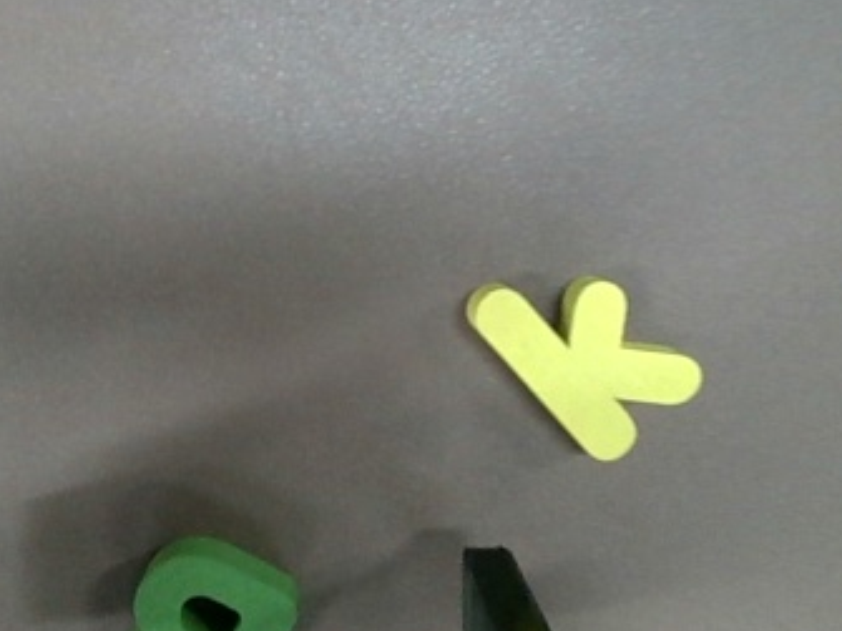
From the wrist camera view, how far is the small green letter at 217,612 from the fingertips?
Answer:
Looks like 0.7 centimetres.
